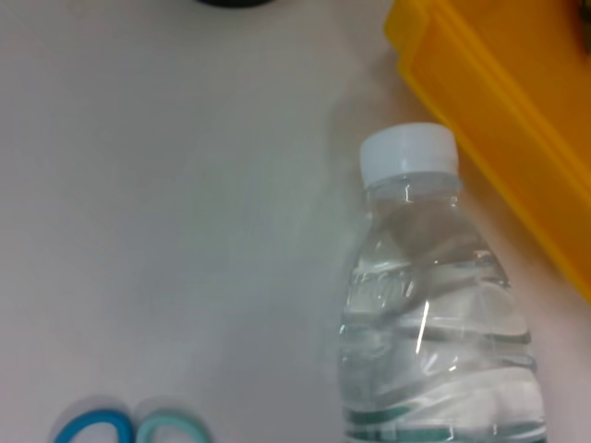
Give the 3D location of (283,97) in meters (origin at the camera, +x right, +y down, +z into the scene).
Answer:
(-0.007, -0.049, 0.217)

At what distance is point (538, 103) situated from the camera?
0.741 feet

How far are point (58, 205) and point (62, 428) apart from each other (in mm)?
76

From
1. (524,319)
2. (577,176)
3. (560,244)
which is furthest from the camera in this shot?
(524,319)

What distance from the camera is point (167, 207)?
0.673ft

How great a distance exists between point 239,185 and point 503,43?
0.399 ft

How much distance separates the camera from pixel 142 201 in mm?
205

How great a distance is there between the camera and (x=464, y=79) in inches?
6.61

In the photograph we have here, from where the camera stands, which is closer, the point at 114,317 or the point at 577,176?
the point at 577,176

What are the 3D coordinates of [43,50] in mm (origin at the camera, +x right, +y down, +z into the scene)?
(-96, -65, 211)

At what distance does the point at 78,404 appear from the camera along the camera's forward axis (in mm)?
190

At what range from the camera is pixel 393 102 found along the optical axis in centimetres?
22.2

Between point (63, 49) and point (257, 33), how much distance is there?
73 mm

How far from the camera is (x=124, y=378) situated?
19.3 cm

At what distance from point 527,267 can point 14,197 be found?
0.626ft

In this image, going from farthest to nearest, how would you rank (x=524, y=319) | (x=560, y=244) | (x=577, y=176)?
(x=524, y=319), (x=560, y=244), (x=577, y=176)

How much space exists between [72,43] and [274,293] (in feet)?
0.397

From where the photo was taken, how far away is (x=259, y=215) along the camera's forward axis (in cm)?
20.8

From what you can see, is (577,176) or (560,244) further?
(560,244)

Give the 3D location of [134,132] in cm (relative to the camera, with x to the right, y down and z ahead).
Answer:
(-6.2, -3.4, 20.9)

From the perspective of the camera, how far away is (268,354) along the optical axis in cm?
20.0

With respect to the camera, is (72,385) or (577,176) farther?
(72,385)
